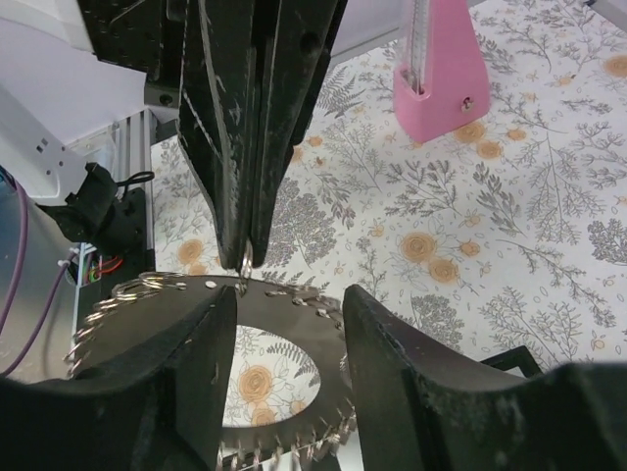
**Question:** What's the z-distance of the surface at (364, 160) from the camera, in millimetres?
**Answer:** 582 mm.

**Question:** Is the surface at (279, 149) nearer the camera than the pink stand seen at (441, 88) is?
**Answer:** Yes.

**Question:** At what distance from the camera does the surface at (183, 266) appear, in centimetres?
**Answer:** 57.0 cm.

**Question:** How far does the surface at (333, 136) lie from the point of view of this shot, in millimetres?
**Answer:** 623 mm.

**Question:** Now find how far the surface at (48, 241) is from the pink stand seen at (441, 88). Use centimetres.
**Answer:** 63.9 cm.

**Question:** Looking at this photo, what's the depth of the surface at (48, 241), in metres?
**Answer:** 0.674 m.

